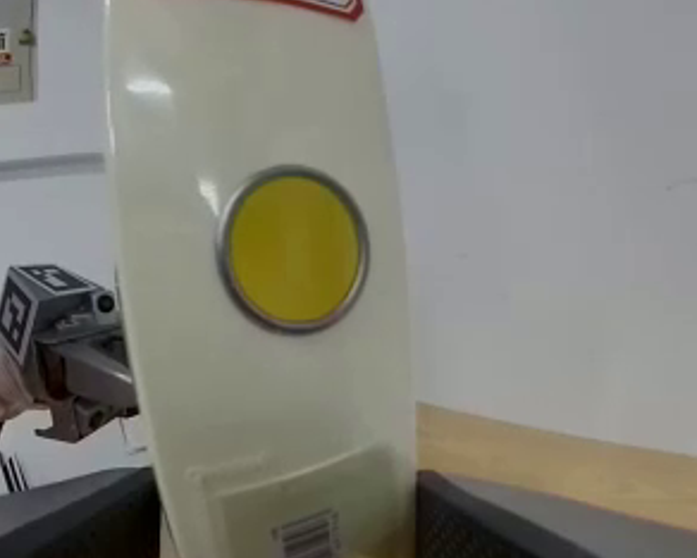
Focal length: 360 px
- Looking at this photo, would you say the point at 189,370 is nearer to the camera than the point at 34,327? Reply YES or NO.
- YES
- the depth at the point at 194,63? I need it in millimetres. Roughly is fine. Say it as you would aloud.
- fifty-nine millimetres
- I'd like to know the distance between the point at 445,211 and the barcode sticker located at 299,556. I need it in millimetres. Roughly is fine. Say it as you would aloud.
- five hundred millimetres
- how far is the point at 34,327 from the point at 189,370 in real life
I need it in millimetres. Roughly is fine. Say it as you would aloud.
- two hundred fifty-four millimetres
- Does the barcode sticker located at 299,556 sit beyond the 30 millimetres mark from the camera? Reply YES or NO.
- YES
